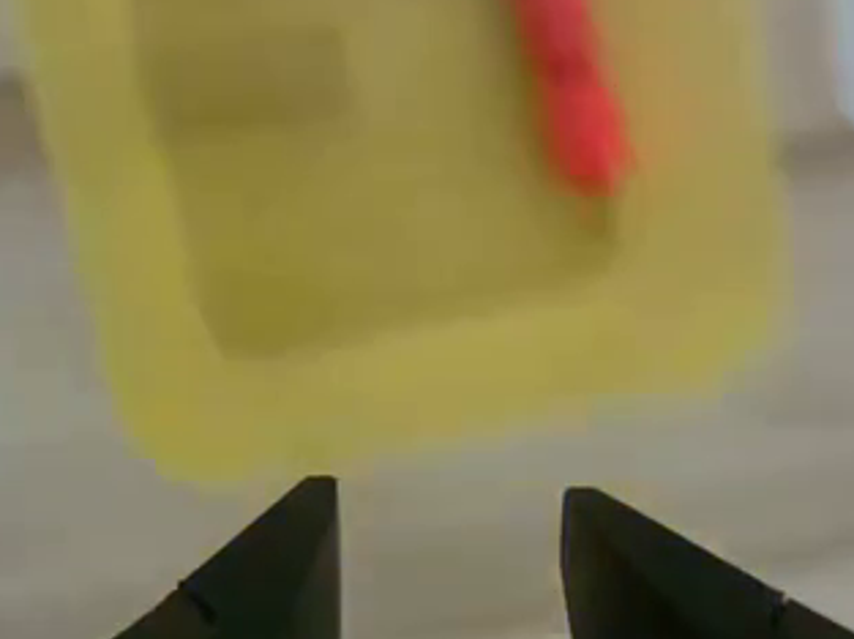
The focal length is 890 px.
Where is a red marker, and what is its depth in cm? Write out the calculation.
Location: (571, 83)
Edges: (523, 36), (590, 20)
Apparent size = sqrt((590 - 523)^2 + (36 - 20)^2) = 69 px
True size: about 1.6 cm
Depth = focal length * true size / apparent size = 890 * 1.6 / 69 = 20.6 cm
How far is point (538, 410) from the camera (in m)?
0.236
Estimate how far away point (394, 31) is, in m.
0.210
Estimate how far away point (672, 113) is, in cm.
22.0
